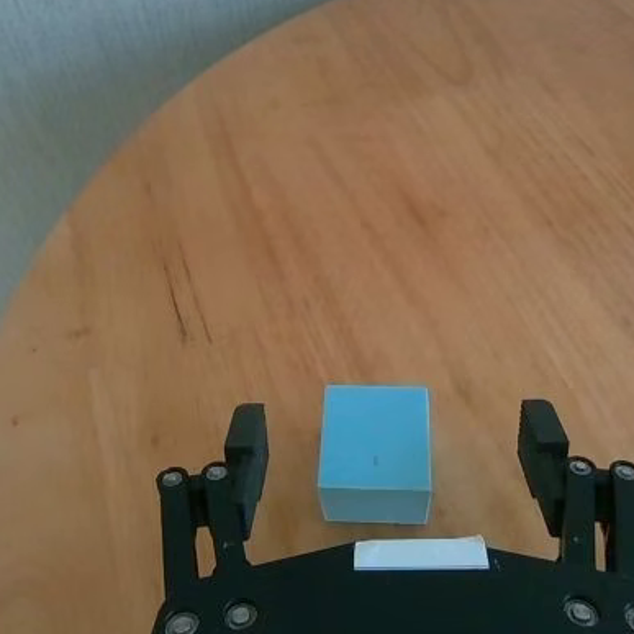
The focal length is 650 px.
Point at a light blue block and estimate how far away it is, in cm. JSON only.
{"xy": [377, 454], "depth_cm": 17.2}
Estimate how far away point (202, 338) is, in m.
0.233
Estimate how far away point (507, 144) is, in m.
0.290
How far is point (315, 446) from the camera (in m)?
0.206
